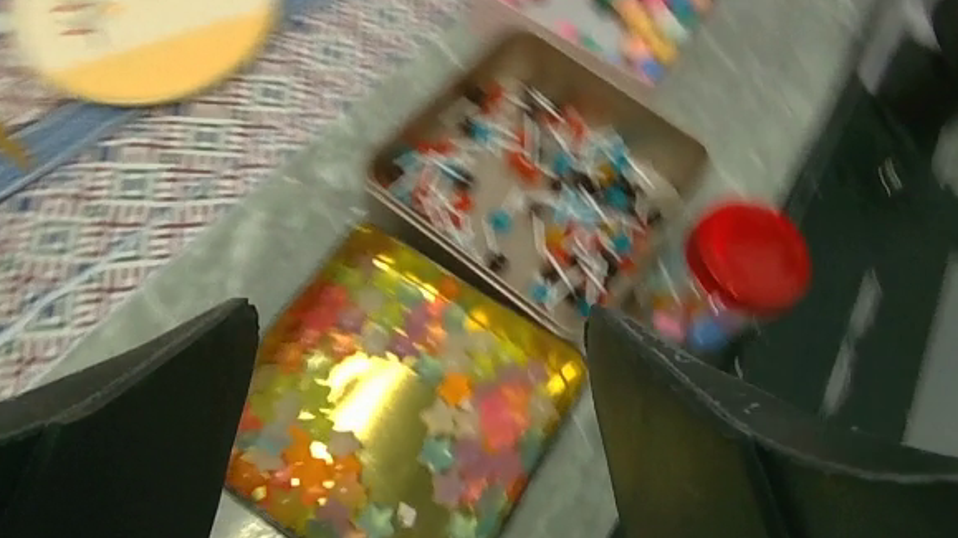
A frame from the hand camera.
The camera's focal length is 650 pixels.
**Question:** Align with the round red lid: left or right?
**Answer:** Right.

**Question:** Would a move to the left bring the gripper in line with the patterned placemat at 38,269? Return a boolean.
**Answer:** True

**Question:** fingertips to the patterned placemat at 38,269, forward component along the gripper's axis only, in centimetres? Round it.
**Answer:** 17 centimeters.

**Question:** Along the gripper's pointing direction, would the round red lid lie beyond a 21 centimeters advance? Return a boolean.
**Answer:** False

